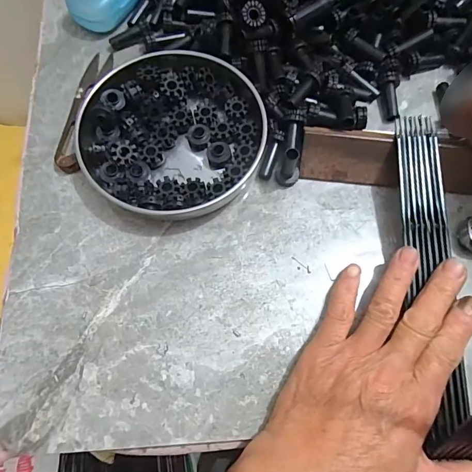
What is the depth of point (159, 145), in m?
0.28
